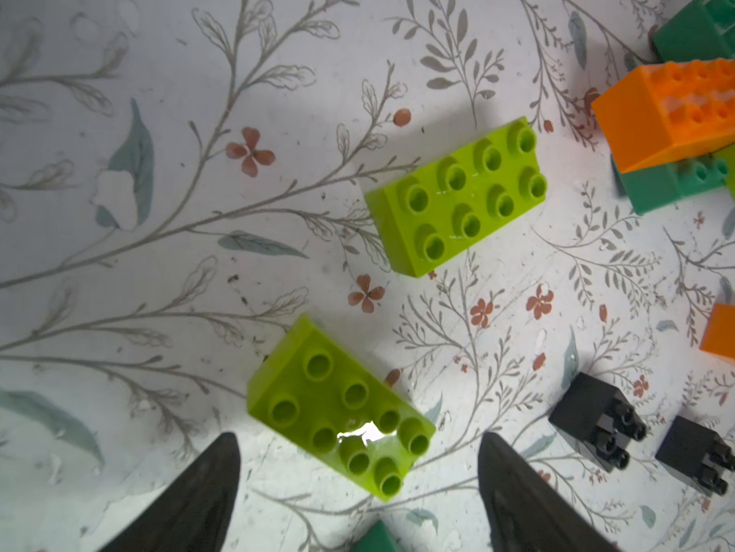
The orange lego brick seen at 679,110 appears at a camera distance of four inches.
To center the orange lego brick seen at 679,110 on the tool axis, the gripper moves five inches to the right and three inches up.
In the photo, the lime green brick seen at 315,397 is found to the left of the gripper.
